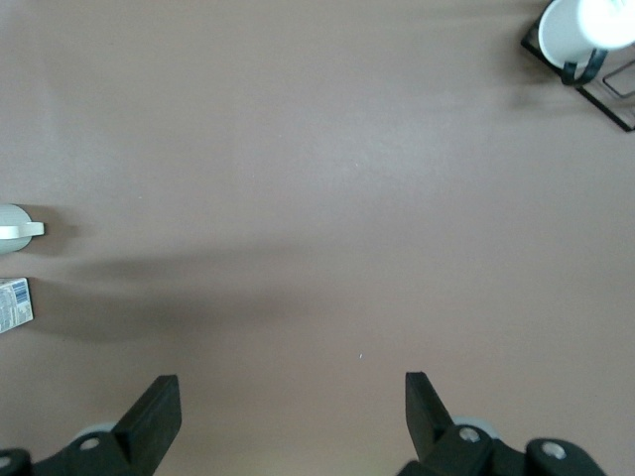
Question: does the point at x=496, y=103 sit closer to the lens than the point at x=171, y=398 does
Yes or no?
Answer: No

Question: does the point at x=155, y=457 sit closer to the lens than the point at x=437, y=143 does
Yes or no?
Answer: Yes

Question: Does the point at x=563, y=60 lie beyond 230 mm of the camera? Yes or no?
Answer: Yes

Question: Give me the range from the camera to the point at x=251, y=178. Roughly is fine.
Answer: About 601 mm from the camera.

